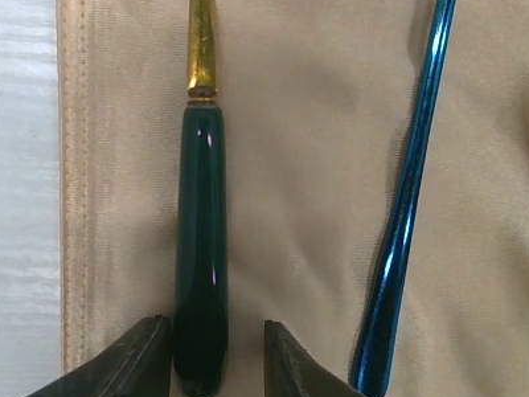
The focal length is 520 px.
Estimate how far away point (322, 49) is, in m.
0.128
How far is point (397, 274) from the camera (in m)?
0.147
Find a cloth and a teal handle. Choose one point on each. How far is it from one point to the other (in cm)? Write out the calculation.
Cloth: pixel (504, 344), depth ≈ 15.6 cm
Teal handle: pixel (201, 319), depth ≈ 14.0 cm
Gap in the image plane ≈ 9.1 cm
Depth gap = 15.6 - 14.0 = 1.6 cm
Total distance = √(gap in the image plane² + depth gap²) = √(9.1² + 1.6²) = 9.2 cm
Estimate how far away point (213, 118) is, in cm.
12.6
